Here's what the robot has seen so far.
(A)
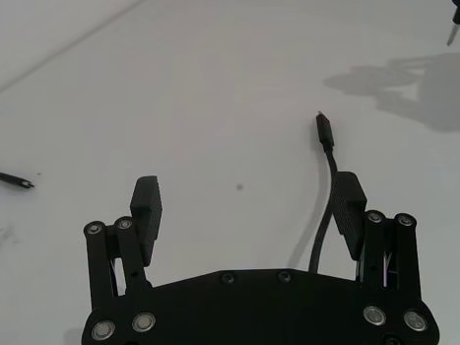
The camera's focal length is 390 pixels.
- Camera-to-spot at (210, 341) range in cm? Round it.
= 10
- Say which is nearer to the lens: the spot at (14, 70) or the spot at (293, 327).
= spot at (293, 327)
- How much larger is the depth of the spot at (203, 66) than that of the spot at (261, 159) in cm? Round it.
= 10
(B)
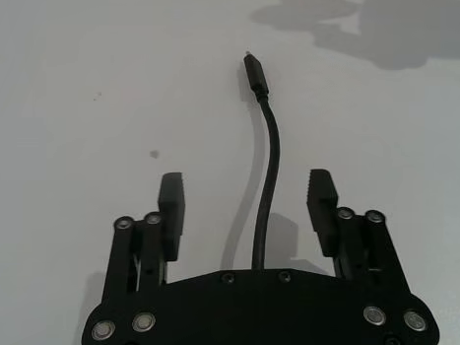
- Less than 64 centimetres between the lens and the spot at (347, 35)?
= Yes
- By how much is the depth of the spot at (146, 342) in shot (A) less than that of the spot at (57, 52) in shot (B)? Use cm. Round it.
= 20
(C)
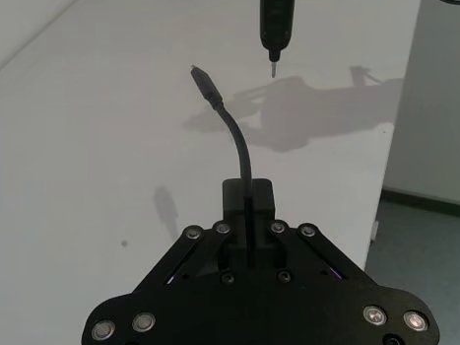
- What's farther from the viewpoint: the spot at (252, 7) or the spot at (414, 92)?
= spot at (414, 92)
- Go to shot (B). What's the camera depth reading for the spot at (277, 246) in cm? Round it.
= 18
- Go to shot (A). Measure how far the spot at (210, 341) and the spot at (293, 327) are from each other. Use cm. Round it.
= 2
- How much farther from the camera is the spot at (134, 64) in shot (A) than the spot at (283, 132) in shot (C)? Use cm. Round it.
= 10
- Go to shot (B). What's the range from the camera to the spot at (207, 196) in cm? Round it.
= 21
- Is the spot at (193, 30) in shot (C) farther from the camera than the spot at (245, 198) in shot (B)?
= Yes
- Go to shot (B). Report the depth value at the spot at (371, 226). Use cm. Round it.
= 14
